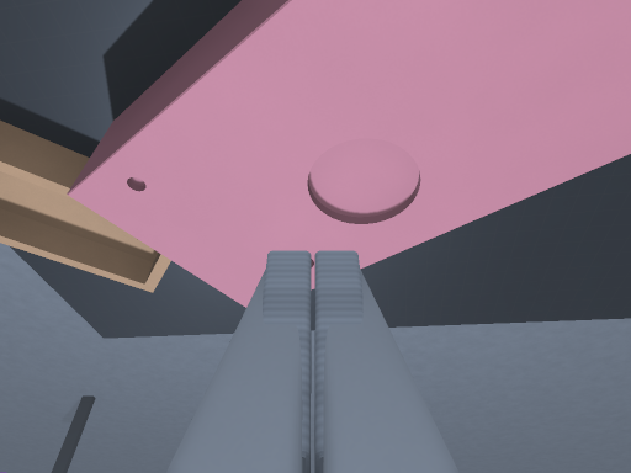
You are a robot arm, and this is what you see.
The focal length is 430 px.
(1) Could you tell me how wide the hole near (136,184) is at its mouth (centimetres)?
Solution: Approximately 0.7 centimeters
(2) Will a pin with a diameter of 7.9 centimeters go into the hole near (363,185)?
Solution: No
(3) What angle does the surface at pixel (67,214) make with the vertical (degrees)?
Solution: Approximately 90 degrees
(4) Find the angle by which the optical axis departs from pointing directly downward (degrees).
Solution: Approximately 48 degrees
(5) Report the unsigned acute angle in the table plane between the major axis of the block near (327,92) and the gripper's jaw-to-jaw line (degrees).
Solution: Approximately 39 degrees
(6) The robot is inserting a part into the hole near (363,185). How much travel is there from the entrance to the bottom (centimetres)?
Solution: Approximately 0.4 centimeters
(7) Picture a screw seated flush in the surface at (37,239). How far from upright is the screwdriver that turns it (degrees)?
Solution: Approximately 90 degrees
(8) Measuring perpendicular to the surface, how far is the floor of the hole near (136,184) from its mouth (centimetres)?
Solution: Approximately 0.3 centimeters
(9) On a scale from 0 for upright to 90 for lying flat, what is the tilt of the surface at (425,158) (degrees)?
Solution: Approximately 90 degrees
